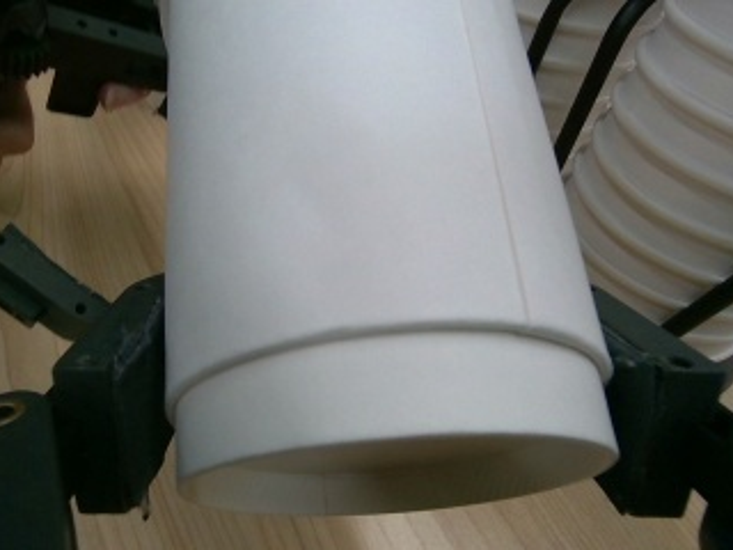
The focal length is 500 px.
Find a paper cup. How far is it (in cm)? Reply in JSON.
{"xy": [388, 360], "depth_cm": 5.6}
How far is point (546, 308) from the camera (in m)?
0.062
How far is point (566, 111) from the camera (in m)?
0.212
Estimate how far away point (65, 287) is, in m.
0.133
